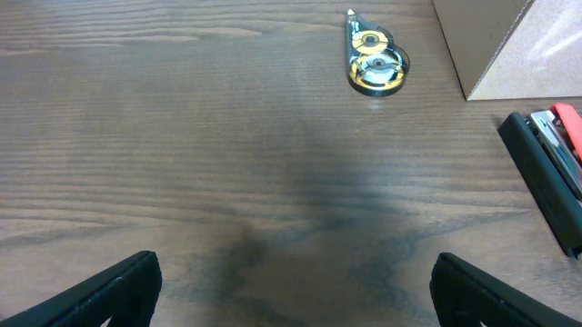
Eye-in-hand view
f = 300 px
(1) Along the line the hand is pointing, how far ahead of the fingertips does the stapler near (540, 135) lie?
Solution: 100 millimeters.
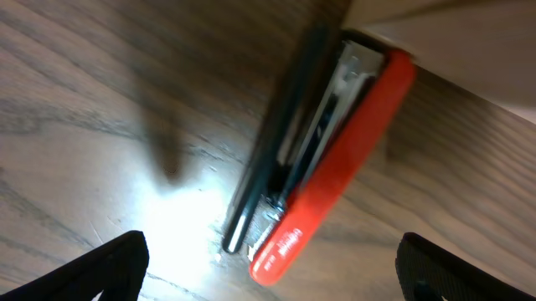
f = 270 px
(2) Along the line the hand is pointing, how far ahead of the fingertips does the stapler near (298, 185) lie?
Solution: 14 millimeters.
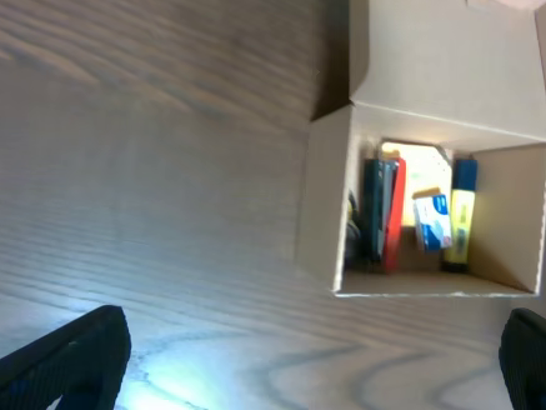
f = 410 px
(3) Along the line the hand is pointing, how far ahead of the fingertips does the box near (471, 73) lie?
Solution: 269 millimeters.
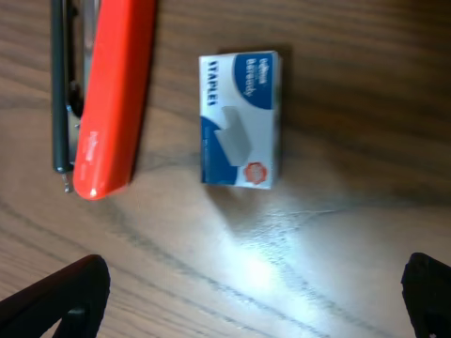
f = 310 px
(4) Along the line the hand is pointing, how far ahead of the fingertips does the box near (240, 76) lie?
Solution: 46 millimeters.
